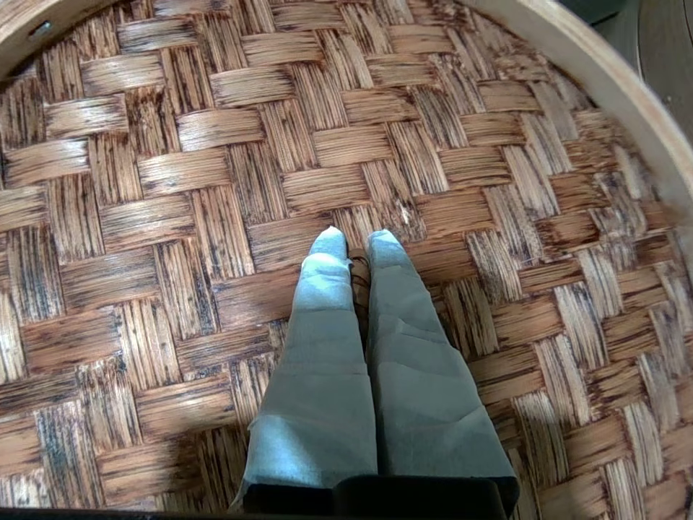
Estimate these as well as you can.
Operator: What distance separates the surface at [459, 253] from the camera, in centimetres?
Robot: Approximately 14.4 cm.
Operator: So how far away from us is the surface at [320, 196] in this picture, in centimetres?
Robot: Approximately 13.9 cm.
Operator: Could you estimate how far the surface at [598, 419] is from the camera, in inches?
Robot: Approximately 5.6 in.
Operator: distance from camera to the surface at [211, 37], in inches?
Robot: Approximately 5.6 in.
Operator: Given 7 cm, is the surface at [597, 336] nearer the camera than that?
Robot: No.
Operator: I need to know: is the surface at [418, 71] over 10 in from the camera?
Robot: No.
